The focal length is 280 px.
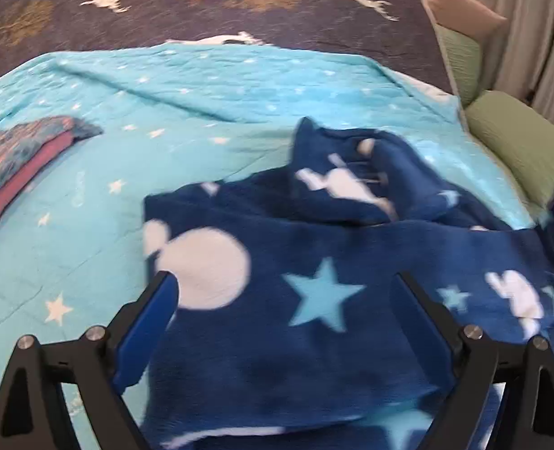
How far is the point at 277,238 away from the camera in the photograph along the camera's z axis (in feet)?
0.65

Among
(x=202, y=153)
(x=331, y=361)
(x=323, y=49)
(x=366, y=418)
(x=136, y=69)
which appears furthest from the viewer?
(x=323, y=49)

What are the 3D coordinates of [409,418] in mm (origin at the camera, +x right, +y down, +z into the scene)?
(73, 111, 115)

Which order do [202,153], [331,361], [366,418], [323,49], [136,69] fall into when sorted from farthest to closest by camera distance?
[323,49] > [136,69] > [202,153] > [331,361] > [366,418]

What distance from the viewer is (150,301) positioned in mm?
91

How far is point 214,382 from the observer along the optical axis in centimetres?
12.5

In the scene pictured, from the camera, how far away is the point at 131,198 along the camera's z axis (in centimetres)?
24.1

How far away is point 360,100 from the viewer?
2.091ft

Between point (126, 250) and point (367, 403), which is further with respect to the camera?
point (126, 250)

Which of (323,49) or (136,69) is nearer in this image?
(136,69)

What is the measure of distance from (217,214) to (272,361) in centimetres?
11.1

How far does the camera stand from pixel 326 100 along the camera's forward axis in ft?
1.99

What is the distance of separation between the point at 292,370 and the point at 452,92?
40.39 inches

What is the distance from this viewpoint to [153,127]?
361 millimetres

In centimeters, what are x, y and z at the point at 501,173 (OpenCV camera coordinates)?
(63.5, -13.0, 58.2)

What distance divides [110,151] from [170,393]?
0.30 meters

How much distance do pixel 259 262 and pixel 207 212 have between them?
0.179ft

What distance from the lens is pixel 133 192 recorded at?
247 mm

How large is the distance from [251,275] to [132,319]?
10.2 centimetres

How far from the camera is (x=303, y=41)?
26.36 inches

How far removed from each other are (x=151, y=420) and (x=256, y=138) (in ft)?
1.06

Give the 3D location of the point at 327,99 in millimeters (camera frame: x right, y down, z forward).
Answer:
(121, -297, 607)
